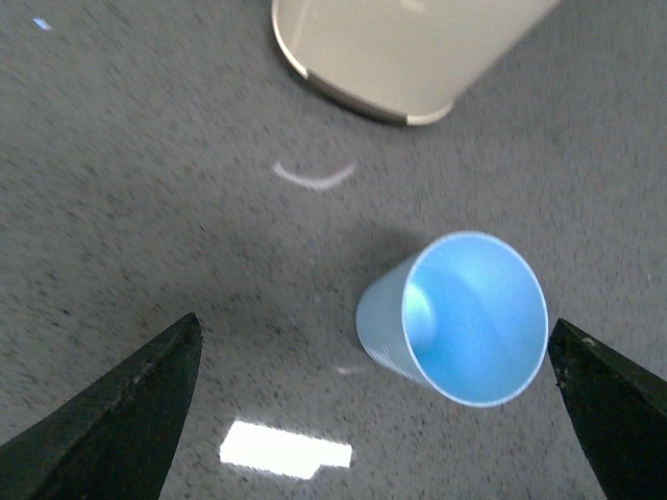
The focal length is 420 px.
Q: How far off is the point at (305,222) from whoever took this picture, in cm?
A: Approximately 25.5 cm.
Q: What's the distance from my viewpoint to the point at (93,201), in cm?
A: 21.9 cm, roughly.
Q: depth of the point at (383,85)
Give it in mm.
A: 245 mm.
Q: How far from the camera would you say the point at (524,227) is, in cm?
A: 31.1 cm, roughly.
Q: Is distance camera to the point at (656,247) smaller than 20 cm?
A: No.
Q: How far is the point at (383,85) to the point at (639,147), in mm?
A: It comes to 281 mm.
